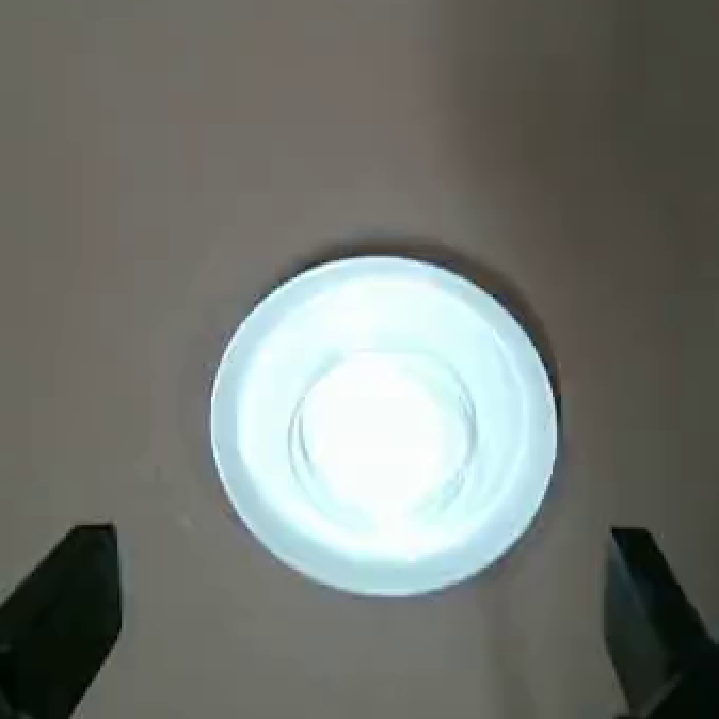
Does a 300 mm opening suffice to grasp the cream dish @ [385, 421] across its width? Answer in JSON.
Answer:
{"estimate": true}
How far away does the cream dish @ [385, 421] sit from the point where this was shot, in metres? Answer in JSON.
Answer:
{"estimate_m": 0.453}
